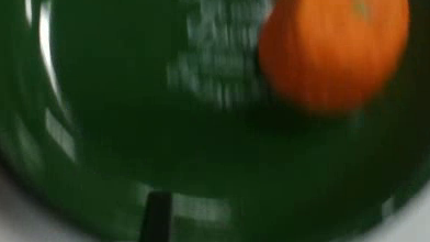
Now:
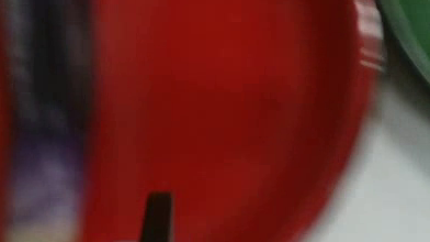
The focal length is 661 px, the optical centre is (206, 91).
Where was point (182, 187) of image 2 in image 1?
out of view
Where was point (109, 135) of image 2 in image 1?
out of view
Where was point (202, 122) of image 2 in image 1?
out of view
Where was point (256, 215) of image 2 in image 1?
out of view
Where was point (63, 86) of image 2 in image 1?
out of view
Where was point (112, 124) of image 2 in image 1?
out of view
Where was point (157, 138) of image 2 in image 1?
out of view
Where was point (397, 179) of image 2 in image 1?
out of view
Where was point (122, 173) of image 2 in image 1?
out of view
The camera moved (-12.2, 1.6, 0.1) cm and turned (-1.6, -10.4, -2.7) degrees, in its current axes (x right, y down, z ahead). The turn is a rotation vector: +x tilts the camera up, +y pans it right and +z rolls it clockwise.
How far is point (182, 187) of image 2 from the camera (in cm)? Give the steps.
Match in image 1: out of view, so can't triangulate
Depth by eye ≈ 29.3 cm
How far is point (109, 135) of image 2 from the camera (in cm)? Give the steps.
Match in image 1: out of view, so can't triangulate
Depth by eye ≈ 30.0 cm
